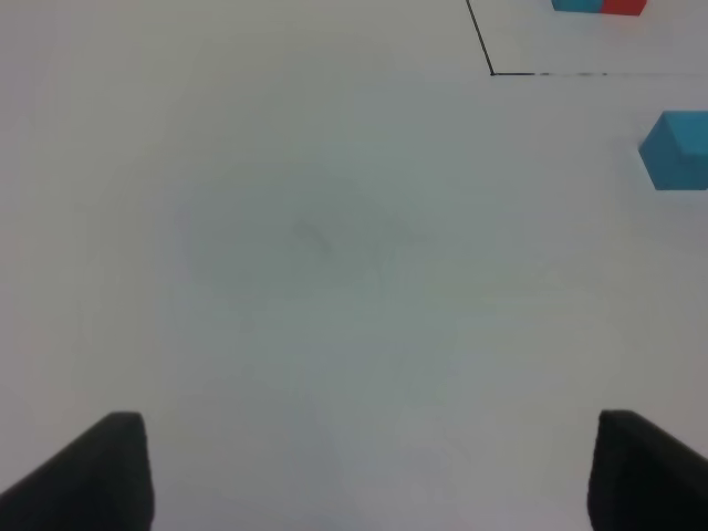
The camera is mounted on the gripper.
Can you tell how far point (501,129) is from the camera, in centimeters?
49 cm

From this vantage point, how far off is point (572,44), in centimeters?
56 cm

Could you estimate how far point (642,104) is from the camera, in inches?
21 in

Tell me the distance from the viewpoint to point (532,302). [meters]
0.40 m

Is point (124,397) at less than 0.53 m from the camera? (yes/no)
yes

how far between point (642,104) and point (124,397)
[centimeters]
43 cm

